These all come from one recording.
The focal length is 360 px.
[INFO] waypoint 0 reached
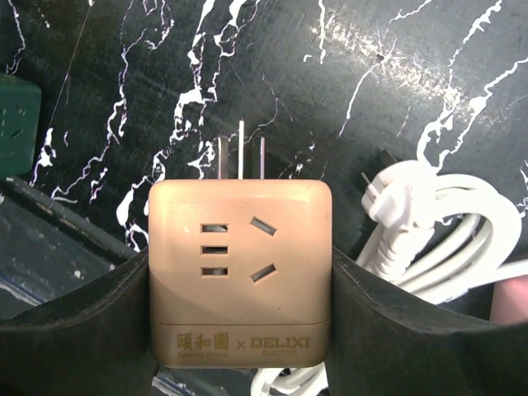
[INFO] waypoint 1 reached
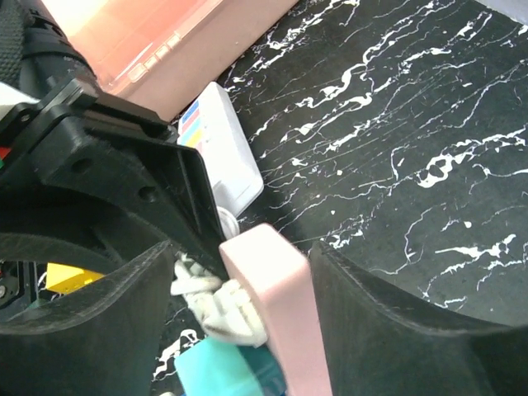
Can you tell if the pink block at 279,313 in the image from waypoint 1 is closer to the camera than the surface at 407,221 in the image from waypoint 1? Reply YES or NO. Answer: YES
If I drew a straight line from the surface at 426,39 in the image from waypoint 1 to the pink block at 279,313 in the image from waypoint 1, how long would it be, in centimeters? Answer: Straight-line distance, the surface at 426,39 in the image from waypoint 1 to the pink block at 279,313 in the image from waypoint 1: 42.6cm.
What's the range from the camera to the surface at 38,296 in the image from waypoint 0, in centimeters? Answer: Along the camera's viewing axis, the surface at 38,296 in the image from waypoint 0 is 26.0cm out.
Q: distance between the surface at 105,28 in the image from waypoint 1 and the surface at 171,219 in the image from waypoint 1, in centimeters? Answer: In the real scene, the surface at 105,28 in the image from waypoint 1 and the surface at 171,219 in the image from waypoint 1 are separated by 35.1cm, point to point.
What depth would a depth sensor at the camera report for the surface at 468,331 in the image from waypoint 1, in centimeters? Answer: The distance from the camera to the surface at 468,331 in the image from waypoint 1 is 4.5cm.
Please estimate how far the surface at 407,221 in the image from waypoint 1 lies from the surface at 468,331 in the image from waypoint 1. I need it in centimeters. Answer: The Euclidean distance from the surface at 407,221 in the image from waypoint 1 to the surface at 468,331 in the image from waypoint 1 measures 33.4cm.
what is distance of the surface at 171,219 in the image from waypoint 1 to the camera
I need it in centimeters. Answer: The surface at 171,219 in the image from waypoint 1 sits 16.3cm from the camera.
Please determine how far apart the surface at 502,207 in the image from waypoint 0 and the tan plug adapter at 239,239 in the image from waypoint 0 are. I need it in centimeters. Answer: The distance separating the surface at 502,207 in the image from waypoint 0 and the tan plug adapter at 239,239 in the image from waypoint 0 is roughly 14.0cm.
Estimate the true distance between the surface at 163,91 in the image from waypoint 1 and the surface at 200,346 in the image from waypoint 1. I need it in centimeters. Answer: Straight-line distance, the surface at 163,91 in the image from waypoint 1 to the surface at 200,346 in the image from waypoint 1: 41.1cm.
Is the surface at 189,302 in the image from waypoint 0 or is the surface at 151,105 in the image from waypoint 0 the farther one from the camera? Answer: Of the surface at 189,302 in the image from waypoint 0 and the surface at 151,105 in the image from waypoint 0, the more remote from the camera is the surface at 151,105 in the image from waypoint 0.
